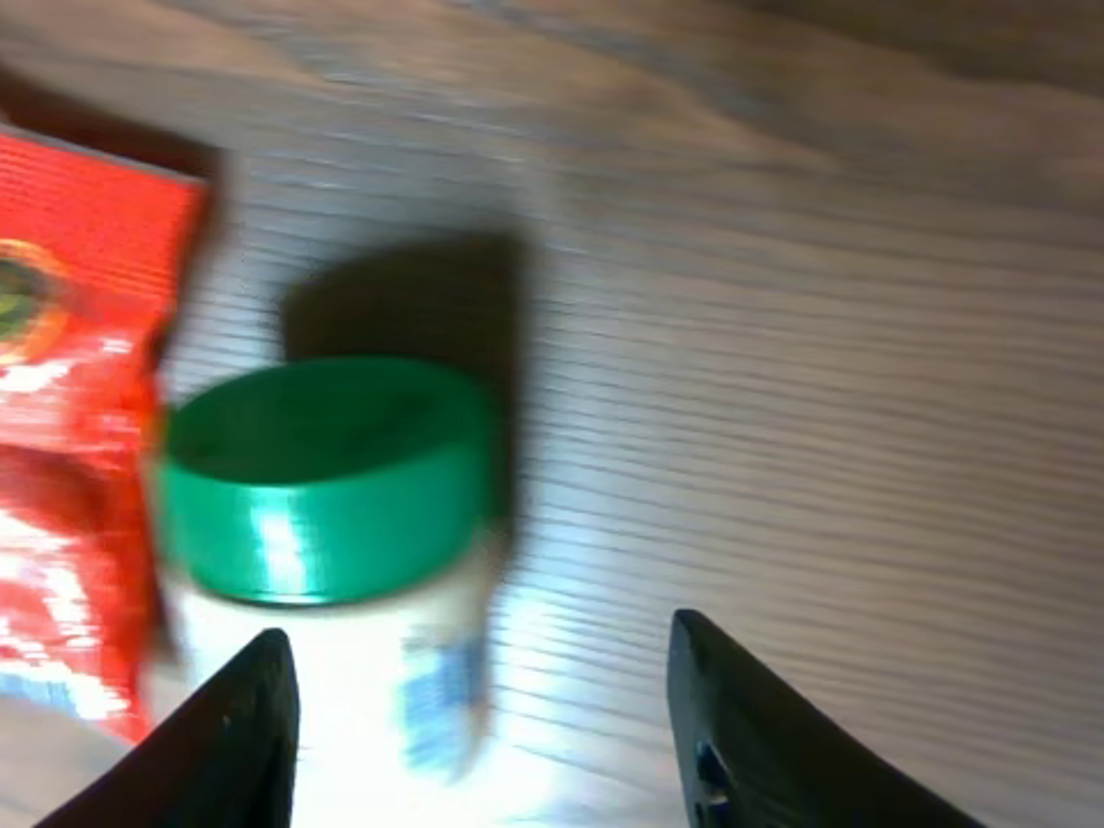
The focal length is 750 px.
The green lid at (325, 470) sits 13 centimetres from the camera.
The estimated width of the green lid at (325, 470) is 6 centimetres.
